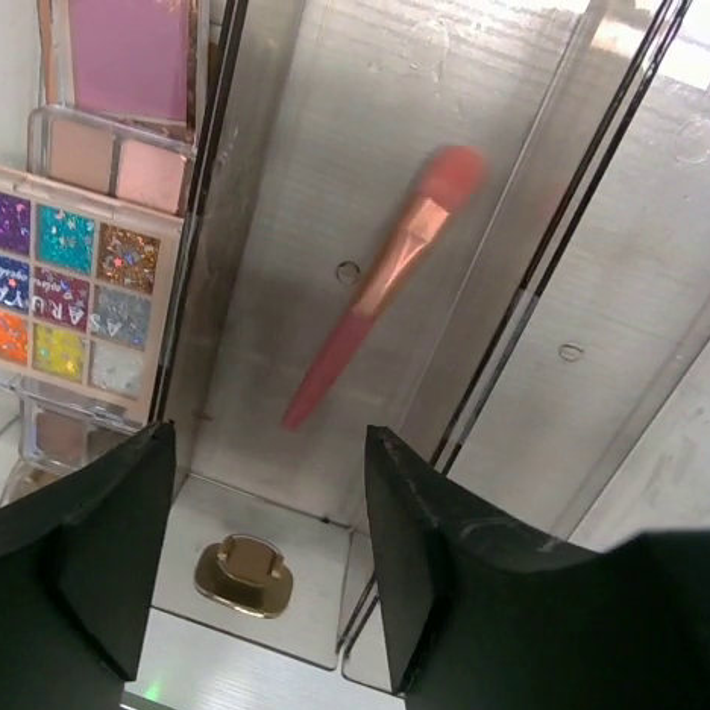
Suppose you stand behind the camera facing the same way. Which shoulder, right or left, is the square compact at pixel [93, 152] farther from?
right

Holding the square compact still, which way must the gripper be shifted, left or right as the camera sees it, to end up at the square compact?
left

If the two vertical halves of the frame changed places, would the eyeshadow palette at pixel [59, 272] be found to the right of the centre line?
yes

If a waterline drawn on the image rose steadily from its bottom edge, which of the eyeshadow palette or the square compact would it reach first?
the eyeshadow palette

